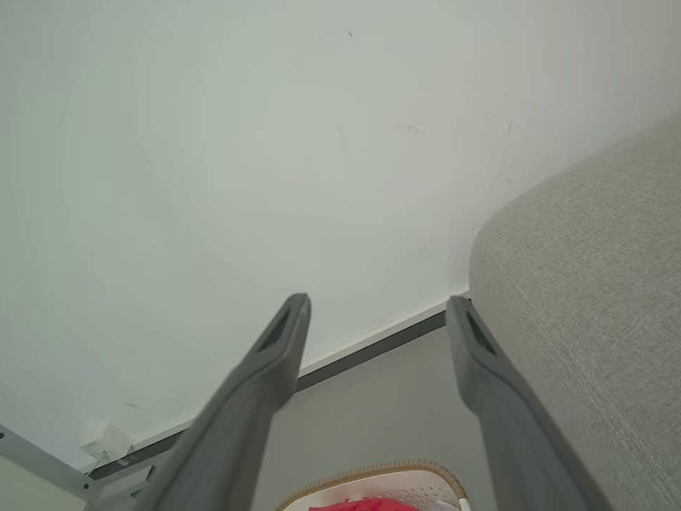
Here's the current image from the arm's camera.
> Find the distance between the spot at (482, 129) and the basket @ (383, 478). (Unit: millimetres) Tell me briefly.
560 millimetres or so.
> Give me the depth of the spot at (323, 262). (Unit: millimetres) Tell me briefly.
About 700 millimetres from the camera.
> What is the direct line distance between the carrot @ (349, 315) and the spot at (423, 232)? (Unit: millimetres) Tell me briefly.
The camera can't see the carrot from here.
> Give the pixel coordinates of the seat.
(674, 297)
> From where this photo was taken, how far away is the spot at (161, 319)? (Unit: millimetres) Tell me briefly.
Looks like 772 millimetres.
